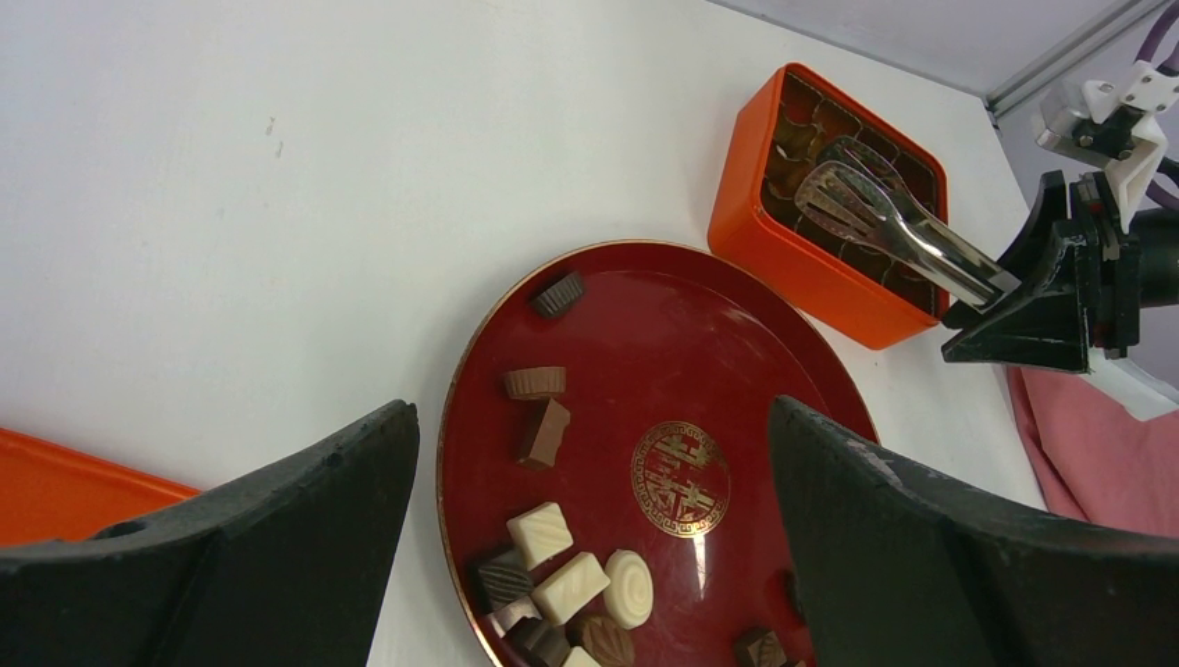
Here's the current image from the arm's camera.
depth from camera for the orange box
43.4 centimetres
What's the distance from my viewpoint to the chocolate?
30.1 centimetres
Range to the red plate?
39.5 centimetres
